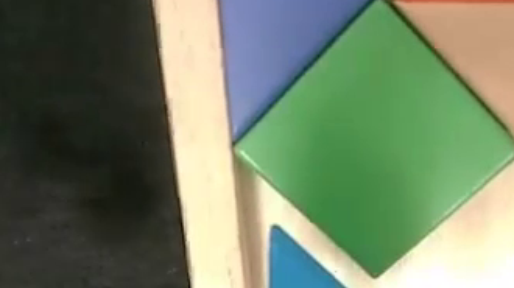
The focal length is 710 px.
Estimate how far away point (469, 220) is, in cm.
13.4
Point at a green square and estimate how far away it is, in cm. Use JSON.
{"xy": [377, 142], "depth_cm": 12.5}
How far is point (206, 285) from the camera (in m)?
0.139
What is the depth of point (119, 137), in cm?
13.0
